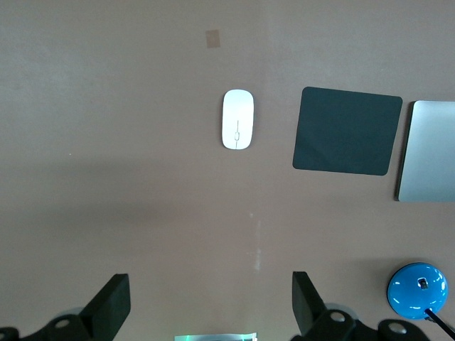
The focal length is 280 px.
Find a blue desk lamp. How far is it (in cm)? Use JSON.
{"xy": [417, 290], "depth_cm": 62.8}
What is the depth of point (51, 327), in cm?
10.1
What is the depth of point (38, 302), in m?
0.591
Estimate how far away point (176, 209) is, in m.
0.566
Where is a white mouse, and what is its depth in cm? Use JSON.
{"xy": [237, 103], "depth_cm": 51.8}
